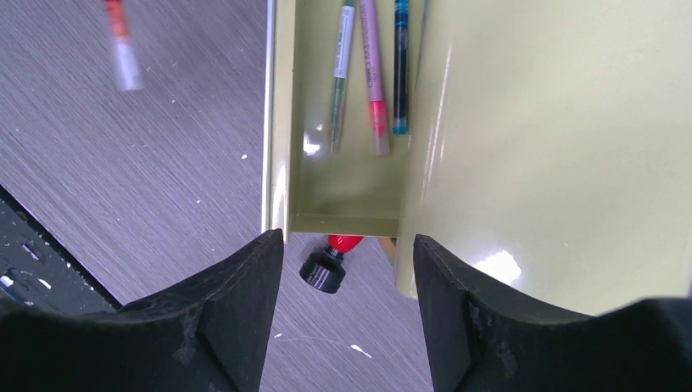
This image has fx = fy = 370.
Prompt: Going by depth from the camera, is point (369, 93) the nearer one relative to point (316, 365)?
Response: Yes

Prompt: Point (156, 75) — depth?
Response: 33.5 centimetres

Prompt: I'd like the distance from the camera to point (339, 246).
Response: 33.8 centimetres

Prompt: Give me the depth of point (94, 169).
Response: 34.5 centimetres

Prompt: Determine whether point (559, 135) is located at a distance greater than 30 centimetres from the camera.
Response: No

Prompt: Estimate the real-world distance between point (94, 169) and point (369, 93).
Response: 26.9 centimetres

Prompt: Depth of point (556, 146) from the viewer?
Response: 17.2 centimetres

